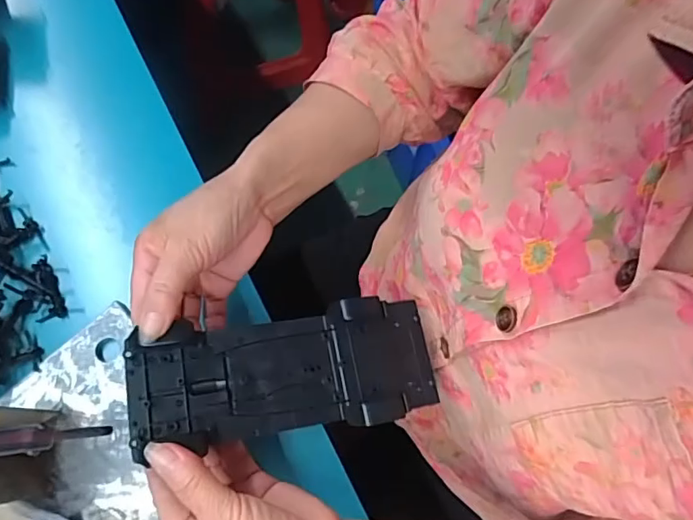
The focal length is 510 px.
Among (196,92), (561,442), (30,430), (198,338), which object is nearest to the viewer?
(30,430)

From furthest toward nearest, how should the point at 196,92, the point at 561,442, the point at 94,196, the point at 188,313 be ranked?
the point at 196,92, the point at 94,196, the point at 188,313, the point at 561,442

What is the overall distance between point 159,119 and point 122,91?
49mm

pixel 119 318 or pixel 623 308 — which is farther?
pixel 119 318

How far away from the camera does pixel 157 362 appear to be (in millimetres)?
303

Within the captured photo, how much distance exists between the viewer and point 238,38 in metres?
1.25

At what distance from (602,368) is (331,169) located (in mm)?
215

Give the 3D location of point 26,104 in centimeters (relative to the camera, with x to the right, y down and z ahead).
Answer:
(-29.8, -14.5, 45.2)

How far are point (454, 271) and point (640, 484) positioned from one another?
0.462ft

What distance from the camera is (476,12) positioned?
0.32m

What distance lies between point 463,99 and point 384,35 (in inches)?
2.89

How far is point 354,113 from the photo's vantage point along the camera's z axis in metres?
0.36

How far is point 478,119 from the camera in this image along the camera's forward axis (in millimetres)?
322

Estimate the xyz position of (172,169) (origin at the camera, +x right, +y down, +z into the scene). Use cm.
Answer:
(-15.2, -7.9, 43.5)

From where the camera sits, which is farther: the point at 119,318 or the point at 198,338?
the point at 119,318

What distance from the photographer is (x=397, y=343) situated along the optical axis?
0.35 metres

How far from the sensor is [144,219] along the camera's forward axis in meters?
0.42

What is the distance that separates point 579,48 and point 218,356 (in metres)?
0.26

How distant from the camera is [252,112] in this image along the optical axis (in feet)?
4.81

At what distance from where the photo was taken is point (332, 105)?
0.35 meters

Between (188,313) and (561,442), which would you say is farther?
(188,313)

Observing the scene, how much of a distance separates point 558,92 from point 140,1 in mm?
1076

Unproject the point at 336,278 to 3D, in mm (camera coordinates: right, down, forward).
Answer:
(-13, 23, 621)
